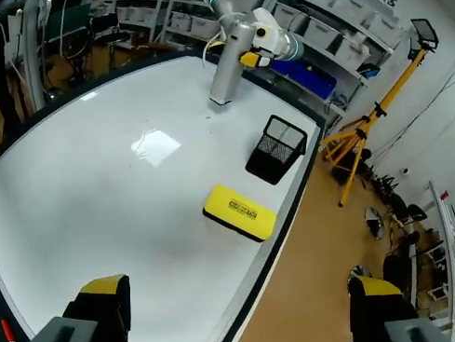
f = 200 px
the eraser span (inches) = 4.3
the eraser z distance from camera (inches) = 11.5
